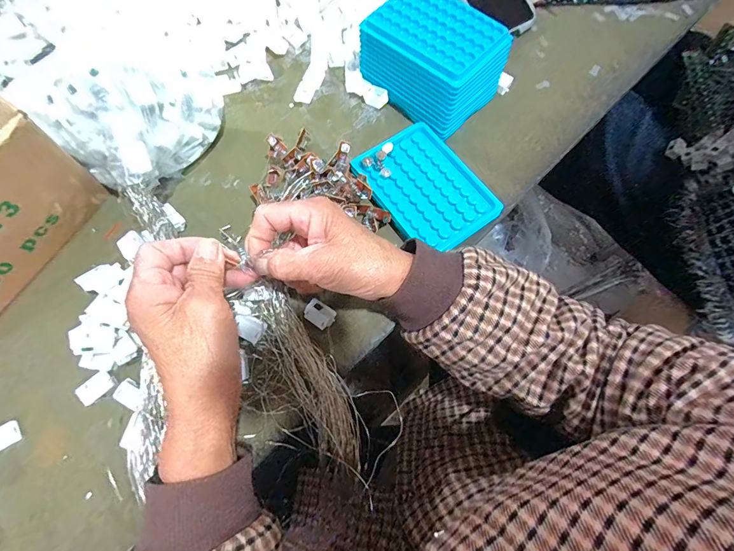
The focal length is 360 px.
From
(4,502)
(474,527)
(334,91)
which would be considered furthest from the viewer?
(334,91)

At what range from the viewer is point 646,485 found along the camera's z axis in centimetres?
18.6

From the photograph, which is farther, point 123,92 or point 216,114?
point 216,114

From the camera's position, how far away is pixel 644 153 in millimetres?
543

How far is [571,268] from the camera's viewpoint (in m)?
1.08

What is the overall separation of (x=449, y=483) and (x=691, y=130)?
609 millimetres

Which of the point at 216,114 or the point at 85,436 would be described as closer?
the point at 85,436

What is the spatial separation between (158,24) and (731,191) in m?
0.76

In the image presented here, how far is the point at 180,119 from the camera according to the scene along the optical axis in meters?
0.35

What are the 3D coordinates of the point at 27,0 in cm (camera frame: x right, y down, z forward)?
(-40.2, -32.5, 42.4)

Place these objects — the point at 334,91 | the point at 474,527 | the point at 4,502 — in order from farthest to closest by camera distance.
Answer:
the point at 334,91 → the point at 4,502 → the point at 474,527

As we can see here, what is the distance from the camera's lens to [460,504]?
0.30 meters

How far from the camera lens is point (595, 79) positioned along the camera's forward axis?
42.8 centimetres

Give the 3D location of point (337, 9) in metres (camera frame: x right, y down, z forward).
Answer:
(-0.037, -0.329, 0.443)

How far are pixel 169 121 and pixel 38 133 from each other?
0.360 ft

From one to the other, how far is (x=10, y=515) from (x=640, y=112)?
88.8cm

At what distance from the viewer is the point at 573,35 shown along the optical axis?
44.8cm

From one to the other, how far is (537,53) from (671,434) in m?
0.44

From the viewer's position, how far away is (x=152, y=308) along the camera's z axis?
0.22 metres

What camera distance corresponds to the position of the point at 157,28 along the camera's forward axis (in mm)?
434

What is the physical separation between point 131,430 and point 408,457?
267 millimetres

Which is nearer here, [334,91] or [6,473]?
[6,473]

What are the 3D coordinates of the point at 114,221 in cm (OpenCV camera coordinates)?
(-26.7, -5.7, 37.8)
